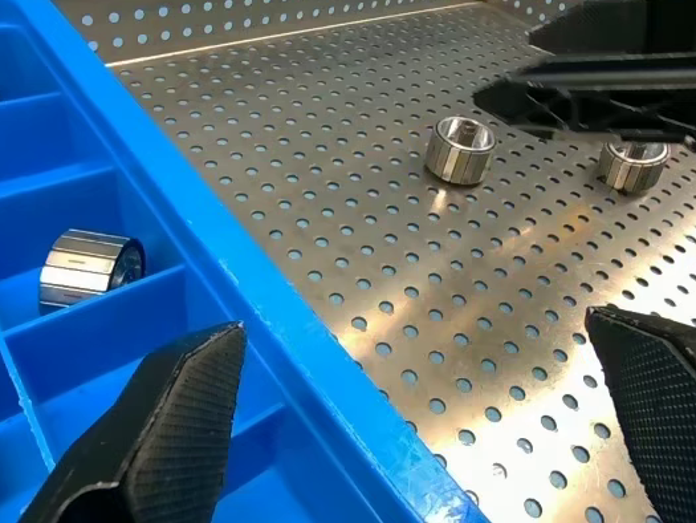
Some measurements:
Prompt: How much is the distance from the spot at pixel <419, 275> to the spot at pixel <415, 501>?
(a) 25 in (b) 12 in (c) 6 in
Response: c

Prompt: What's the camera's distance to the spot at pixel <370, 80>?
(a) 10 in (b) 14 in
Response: b

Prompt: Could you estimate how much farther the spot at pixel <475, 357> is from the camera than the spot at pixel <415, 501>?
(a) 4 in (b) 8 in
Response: a

